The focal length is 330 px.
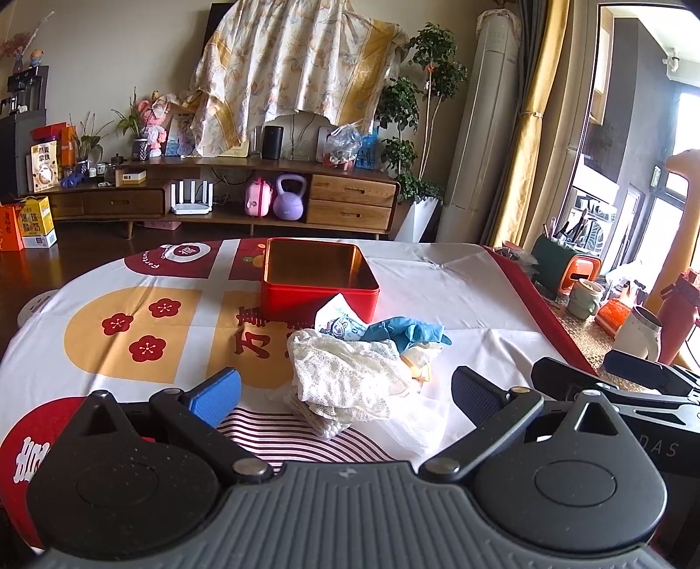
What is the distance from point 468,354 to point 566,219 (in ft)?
5.814

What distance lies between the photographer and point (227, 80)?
4.862 feet

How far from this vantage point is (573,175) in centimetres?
148.2

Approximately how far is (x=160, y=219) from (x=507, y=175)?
6.543ft

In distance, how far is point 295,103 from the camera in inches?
63.90

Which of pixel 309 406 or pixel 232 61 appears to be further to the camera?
pixel 232 61

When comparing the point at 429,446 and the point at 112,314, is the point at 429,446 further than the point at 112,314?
No

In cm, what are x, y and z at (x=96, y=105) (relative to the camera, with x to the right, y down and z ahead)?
(-160.9, -119.8, 137.7)

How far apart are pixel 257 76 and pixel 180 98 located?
48.0 centimetres

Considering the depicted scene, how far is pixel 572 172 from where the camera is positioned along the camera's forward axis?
1.470 m

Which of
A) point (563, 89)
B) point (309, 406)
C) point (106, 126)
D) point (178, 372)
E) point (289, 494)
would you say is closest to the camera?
point (289, 494)

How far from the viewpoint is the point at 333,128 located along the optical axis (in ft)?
6.095

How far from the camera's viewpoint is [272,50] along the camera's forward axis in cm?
144.9

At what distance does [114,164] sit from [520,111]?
238.1 cm

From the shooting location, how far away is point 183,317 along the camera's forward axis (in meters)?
0.443

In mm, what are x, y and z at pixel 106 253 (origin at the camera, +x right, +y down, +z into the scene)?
(-1327, -209, 1449)

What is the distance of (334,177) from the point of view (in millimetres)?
1710
